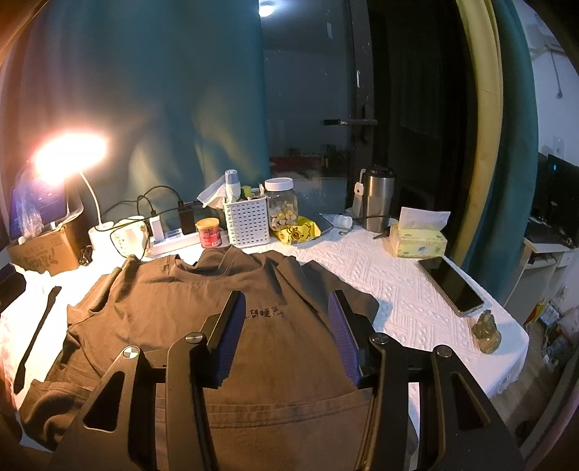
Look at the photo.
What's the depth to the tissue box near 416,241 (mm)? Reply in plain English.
From where the picture was taken, the tissue box near 416,241 is about 409 millimetres away.
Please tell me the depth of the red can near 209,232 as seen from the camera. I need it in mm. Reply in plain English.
The camera sees the red can near 209,232 at a depth of 500 millimetres.
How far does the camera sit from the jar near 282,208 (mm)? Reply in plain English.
The jar near 282,208 sits 502 millimetres from the camera.
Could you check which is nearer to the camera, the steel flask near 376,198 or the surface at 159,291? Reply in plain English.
In the depth comparison of the steel flask near 376,198 and the surface at 159,291, the closer one is the surface at 159,291.
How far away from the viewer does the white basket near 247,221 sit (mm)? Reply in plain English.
The white basket near 247,221 lies at roughly 491 millimetres from the camera.
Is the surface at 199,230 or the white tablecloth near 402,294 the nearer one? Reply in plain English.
For the surface at 199,230 versus the white tablecloth near 402,294, closer to the camera is the white tablecloth near 402,294.
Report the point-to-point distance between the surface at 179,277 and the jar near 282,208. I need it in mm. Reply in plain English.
Taking depth into account, the surface at 179,277 and the jar near 282,208 are 268 millimetres apart.
